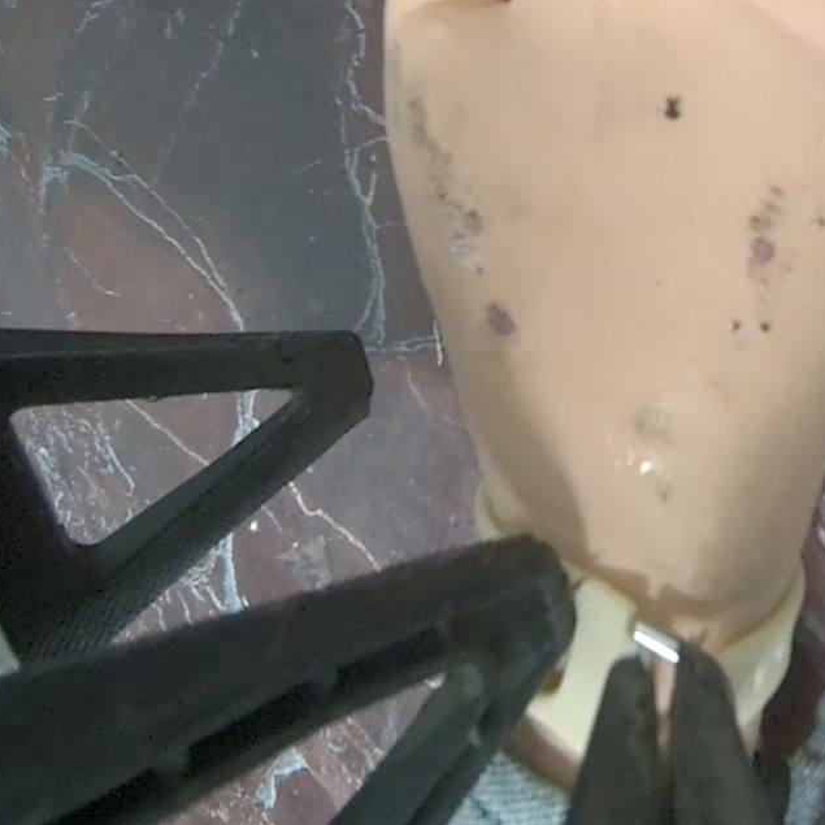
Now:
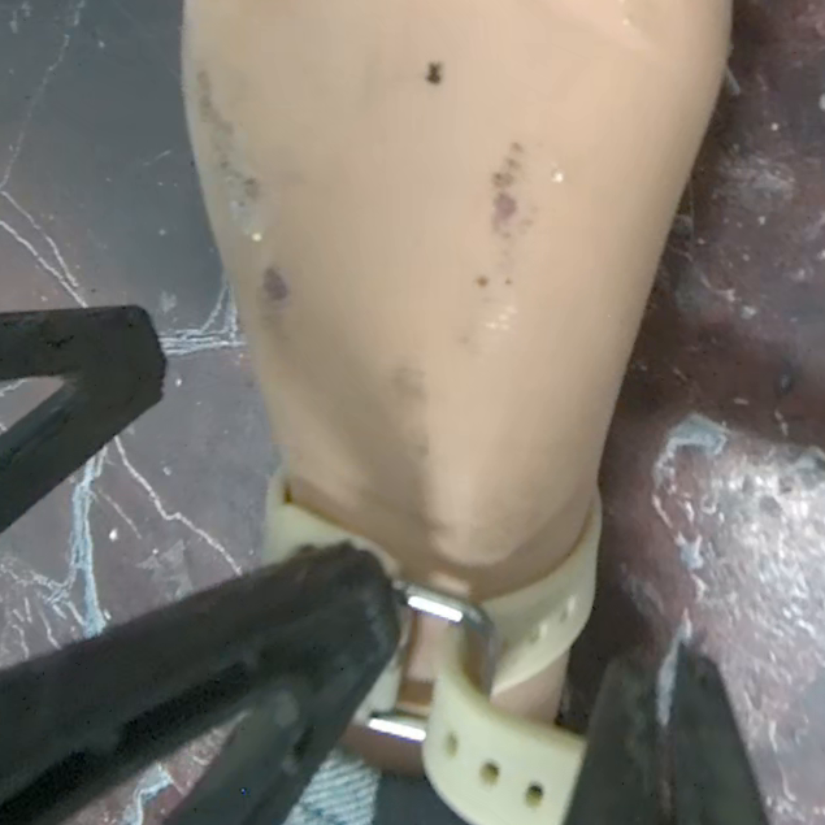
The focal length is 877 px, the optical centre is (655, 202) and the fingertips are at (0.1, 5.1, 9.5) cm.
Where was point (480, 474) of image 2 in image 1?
[723, 522]
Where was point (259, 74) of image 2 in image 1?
[476, 102]
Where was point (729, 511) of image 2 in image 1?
out of view
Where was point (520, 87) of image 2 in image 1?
[775, 127]
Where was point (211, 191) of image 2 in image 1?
[421, 220]
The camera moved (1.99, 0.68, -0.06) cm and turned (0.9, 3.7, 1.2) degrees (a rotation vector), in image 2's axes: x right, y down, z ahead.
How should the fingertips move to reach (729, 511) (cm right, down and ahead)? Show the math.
In image 1: out of view, so can't triangulate
Depth ~ 14.5 cm
Right of the camera ~ 1.2 cm
Down from the camera ~ 4.8 cm
Offset = (right, down, depth) - fingertips = (1.2, 4.8, 14.5) - (0.1, 5.1, 9.5) = (1.1, -0.3, 5.0) cm
Between the fingers? no
